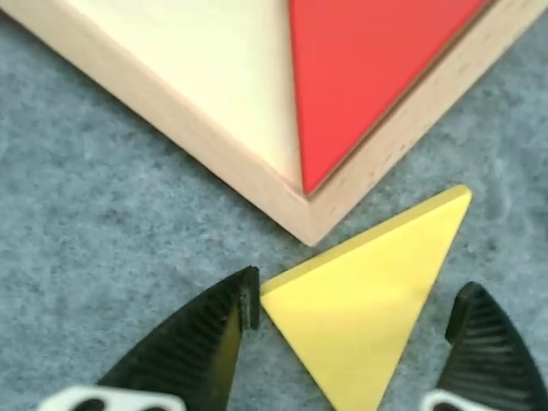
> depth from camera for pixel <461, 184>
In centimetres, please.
11.2
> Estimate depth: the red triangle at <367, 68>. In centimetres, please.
9.3
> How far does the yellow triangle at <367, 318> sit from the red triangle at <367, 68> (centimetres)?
7.1
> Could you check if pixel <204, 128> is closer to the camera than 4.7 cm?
No
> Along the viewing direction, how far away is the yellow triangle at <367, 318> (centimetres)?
11.7
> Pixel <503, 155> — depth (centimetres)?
10.9
